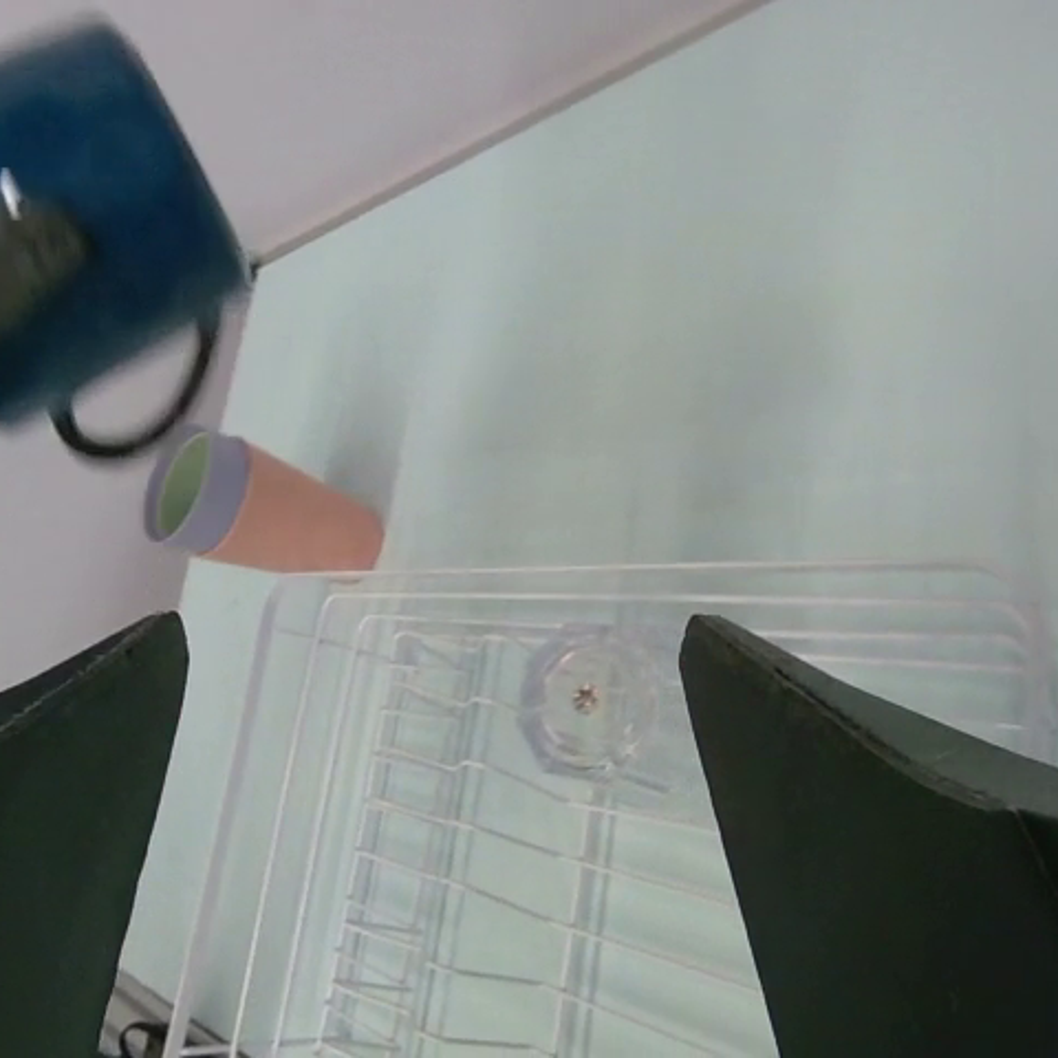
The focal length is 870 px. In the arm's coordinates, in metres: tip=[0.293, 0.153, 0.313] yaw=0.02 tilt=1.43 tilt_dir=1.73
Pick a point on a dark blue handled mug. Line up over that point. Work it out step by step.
Dark blue handled mug: pixel (65, 122)
Going straight down, the gripper lands at: (978, 823)
Offset right in the picture ≈ -0.060 m
Offset up in the picture ≈ 0.131 m
Picture right, in the arm's axes = (cos(yaw), sin(yaw)) = (cos(0.02), sin(0.02)) = (1.000, 0.020)
Picture up, in the arm's axes = (-sin(yaw), cos(yaw)) = (-0.020, 1.000)
Move = offset right * picture right + offset up * picture up = -0.060 * (1.000, 0.020) + 0.131 * (-0.020, 1.000) = (-0.063, 0.130) m
New position = tip + move = (0.293, 0.153) + (-0.063, 0.130) = (0.230, 0.283) m
Distance to move = sqrt((-0.063)^2 + 0.130^2) = 0.144 m
Lined up to begin with (within 0.02 m)? 0.144 >= 0.02, so no
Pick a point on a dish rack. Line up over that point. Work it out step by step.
Dish rack: pixel (466, 821)
Going straight down, the gripper lands at: (978, 823)
Offset right in the picture ≈ -0.272 m
Offset up in the picture ≈ 0.033 m
Picture right, in the arm's axes = (cos(yaw), sin(yaw)) = (cos(0.02), sin(0.02)) = (1.000, 0.020)
Picture up, in the arm's axes = (-sin(yaw), cos(yaw)) = (-0.020, 1.000)
Move = offset right * picture right + offset up * picture up = -0.272 * (1.000, 0.020) + 0.033 * (-0.020, 1.000) = (-0.273, 0.028) m
New position = tip + move = (0.293, 0.153) + (-0.273, 0.028) = (0.020, 0.181) m
Distance to move = sqrt((-0.273)^2 + 0.028^2) = 0.274 m
Lined up to begin with (within 0.02 m)? 0.274 >= 0.02, so no
